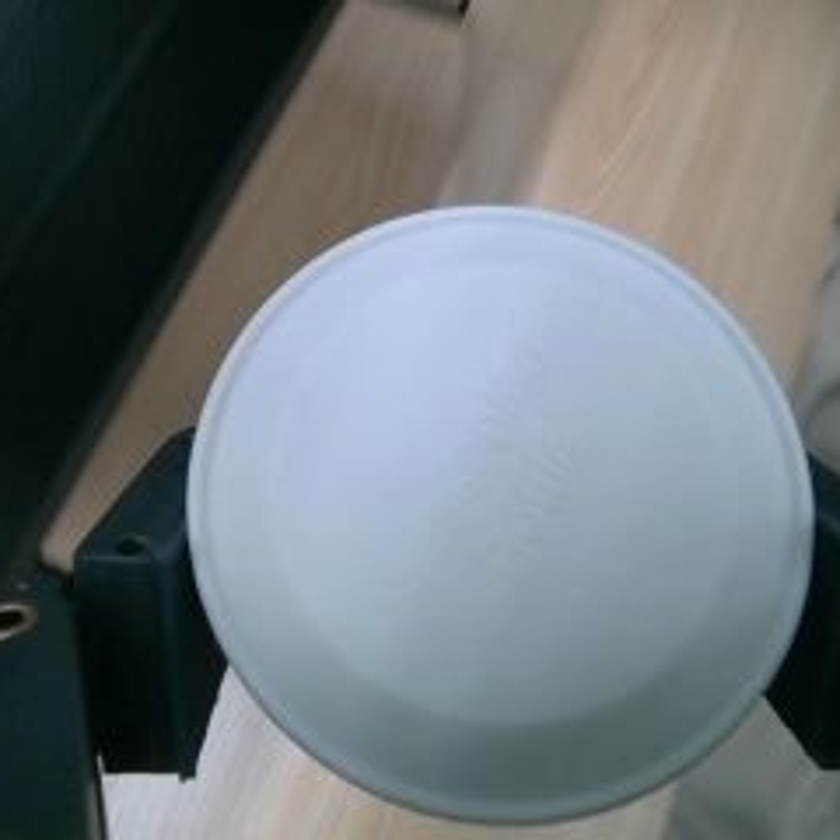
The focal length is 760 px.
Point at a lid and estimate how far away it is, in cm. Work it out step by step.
Position in the image: (495, 509)
Edge pixels: (277, 293), (720, 736)
Span in the image = sqrt((720 - 277)^2 + (736 - 293)^2) = 626 px
Real span ≈ 6.5 cm
Distance = focal length * real span / span in the image = 760 * 6.5 / 626 = 7.9 cm
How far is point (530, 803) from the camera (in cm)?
7.3
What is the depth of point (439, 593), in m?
0.079
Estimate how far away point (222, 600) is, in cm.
7.8
